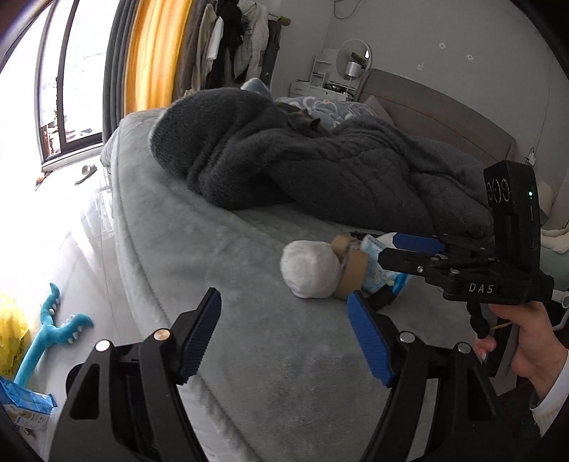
How far does the bed seen at (249, 355) lie from the point of view of this shot?
Answer: 16.2 cm
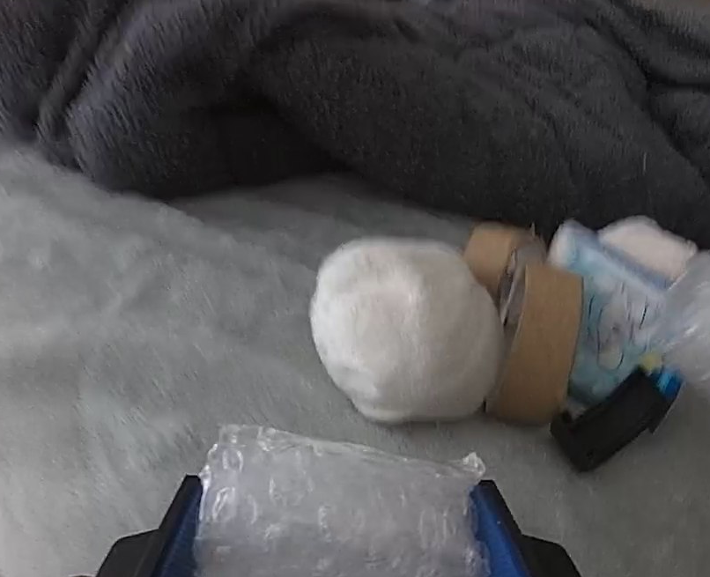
How far does pixel (441, 470) lie from the point of view of this shot?
Answer: 11.2 cm
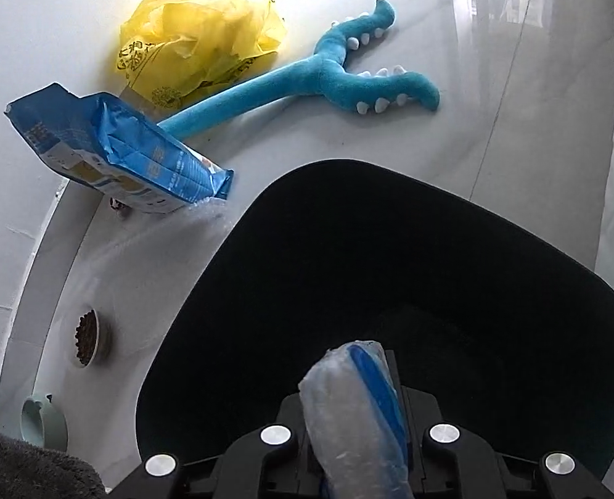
How far does the bin seen at (593, 316) lie from the point of view of this shot?
Answer: 12.6 cm
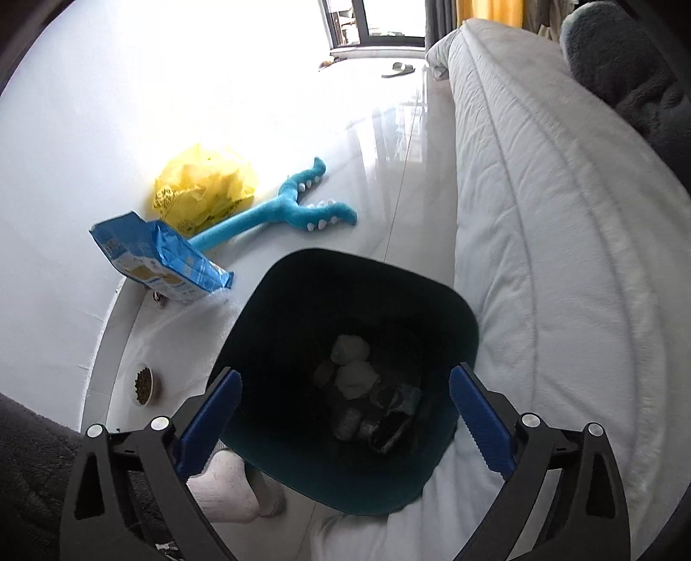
How far does the blue packet seen at (164, 258) lie from the point of view of this shot?
Answer: 40.2 cm
